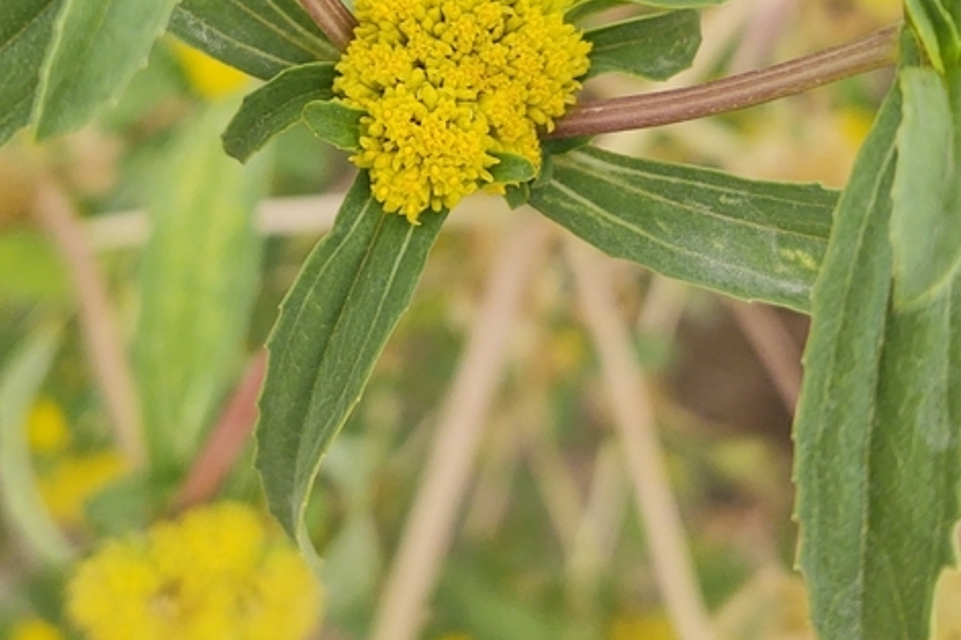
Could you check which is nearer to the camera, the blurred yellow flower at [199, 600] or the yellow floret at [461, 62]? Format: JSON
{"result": "yellow floret"}
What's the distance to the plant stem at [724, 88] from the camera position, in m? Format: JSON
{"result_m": 0.105}
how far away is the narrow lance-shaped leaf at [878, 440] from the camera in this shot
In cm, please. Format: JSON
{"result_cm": 10.2}
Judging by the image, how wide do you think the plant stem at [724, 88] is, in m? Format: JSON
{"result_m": 0.002}
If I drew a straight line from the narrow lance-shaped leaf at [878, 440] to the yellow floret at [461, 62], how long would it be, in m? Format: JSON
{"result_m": 0.033}
